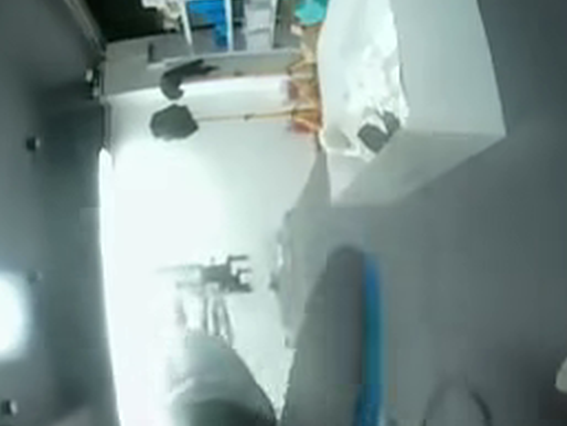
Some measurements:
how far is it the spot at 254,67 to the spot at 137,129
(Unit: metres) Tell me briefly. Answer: The straight-line distance between the spot at 254,67 and the spot at 137,129 is 1.46m.
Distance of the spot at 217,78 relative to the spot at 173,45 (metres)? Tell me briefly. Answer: Straight-line distance, the spot at 173,45 to the spot at 217,78: 0.72m.
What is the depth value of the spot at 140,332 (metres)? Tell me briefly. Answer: The distance from the camera to the spot at 140,332 is 4.54m.
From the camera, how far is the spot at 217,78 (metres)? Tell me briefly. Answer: The distance from the camera to the spot at 217,78 is 5.04m.
